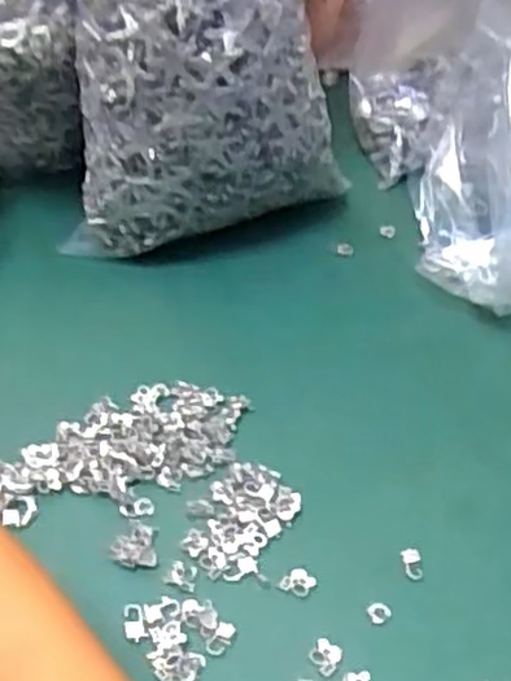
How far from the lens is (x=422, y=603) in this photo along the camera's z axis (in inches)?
15.59

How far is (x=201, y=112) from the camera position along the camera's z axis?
0.50 meters

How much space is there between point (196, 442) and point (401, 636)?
0.15m

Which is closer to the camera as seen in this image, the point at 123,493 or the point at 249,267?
the point at 123,493

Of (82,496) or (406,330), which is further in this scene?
(406,330)

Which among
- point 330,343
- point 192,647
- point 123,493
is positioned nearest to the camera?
point 192,647

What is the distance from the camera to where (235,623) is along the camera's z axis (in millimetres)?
386

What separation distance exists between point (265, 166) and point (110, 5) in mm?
122

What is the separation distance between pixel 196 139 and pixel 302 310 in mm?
124

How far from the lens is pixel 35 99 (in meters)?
0.56

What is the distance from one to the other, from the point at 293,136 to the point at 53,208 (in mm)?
180

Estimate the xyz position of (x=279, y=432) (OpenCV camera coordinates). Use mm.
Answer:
(13, 52, 479)

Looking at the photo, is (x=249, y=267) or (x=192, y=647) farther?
(x=249, y=267)

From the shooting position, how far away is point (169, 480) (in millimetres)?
446

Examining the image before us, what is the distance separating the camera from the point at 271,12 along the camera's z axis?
500 mm

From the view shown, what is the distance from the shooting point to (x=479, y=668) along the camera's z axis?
0.37 meters

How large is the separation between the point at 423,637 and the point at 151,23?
1.120 feet

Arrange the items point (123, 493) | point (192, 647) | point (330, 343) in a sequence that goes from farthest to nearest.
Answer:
point (330, 343)
point (123, 493)
point (192, 647)

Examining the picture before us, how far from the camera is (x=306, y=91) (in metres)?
0.54

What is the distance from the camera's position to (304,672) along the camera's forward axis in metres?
0.37

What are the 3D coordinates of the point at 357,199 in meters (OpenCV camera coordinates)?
(0.073, -0.098, 0.641)

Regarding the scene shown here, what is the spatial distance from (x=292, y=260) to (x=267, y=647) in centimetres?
28.8

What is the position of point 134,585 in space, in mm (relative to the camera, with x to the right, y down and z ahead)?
(-57, 116, 398)
